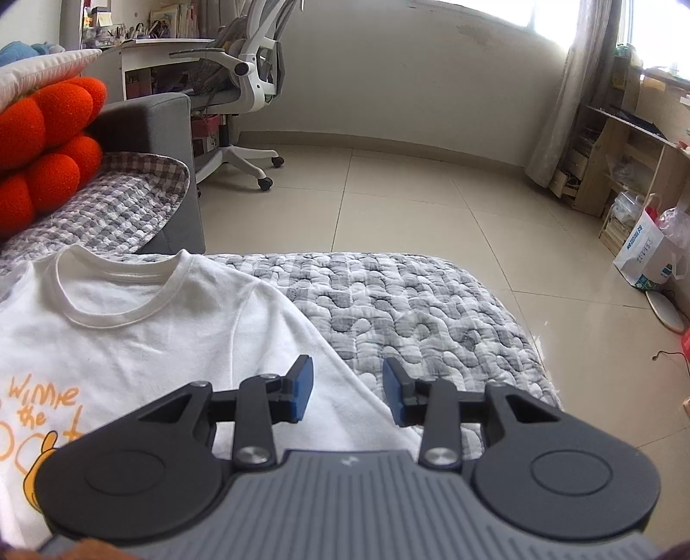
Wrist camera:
(1) Which one's nearer, the point at <556, 107> or the quilt at <410, 310>?
Solution: The nearer to the camera, of the point at <556, 107> and the quilt at <410, 310>, is the quilt at <410, 310>.
(2) Which one's nearer, the office chair at <242, 86> or the point at <308, 159>?
Solution: The nearer to the camera, of the office chair at <242, 86> and the point at <308, 159>, is the office chair at <242, 86>.
(3) Which one's nearer, the point at <449, 51> or the point at <122, 291>?
Solution: The nearer to the camera, of the point at <449, 51> and the point at <122, 291>, is the point at <122, 291>.
(4) Which one's nearer, the point at <86, 193> or the point at <355, 437>?
Solution: The nearer to the camera, of the point at <86, 193> and the point at <355, 437>, is the point at <355, 437>.
(5) How long would a straight line from the quilt at <410, 310> to the point at <122, 291> be? Roughly is fine.
Solution: Straight-line distance, the quilt at <410, 310> to the point at <122, 291>: 25 cm.
(6) How far is the point at <408, 166> from me, looking through this camera? Roughly is fine.
Solution: The point at <408, 166> appears at a camera distance of 175 cm.
